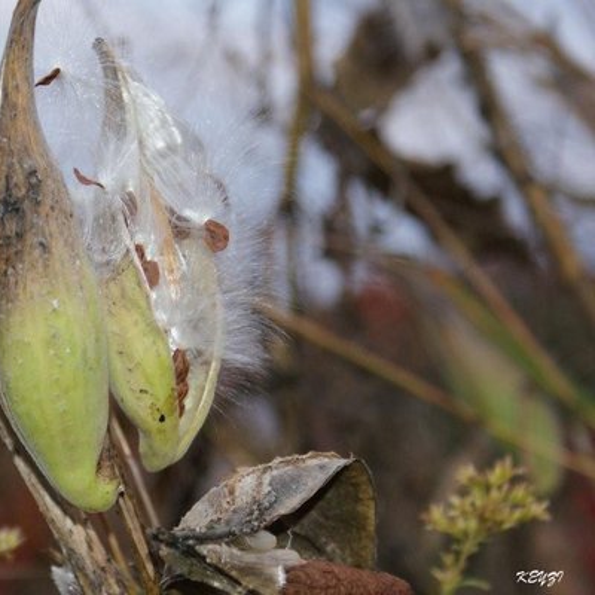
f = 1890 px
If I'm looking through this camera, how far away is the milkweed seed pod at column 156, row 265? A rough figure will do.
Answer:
Approximately 16 inches
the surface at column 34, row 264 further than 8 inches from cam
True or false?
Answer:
True
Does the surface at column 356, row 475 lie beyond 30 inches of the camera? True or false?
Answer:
False
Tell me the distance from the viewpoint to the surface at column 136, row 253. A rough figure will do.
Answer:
Approximately 15 inches
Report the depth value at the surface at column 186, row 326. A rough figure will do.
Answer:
Approximately 16 inches
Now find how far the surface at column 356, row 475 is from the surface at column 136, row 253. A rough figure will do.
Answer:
Approximately 3 inches
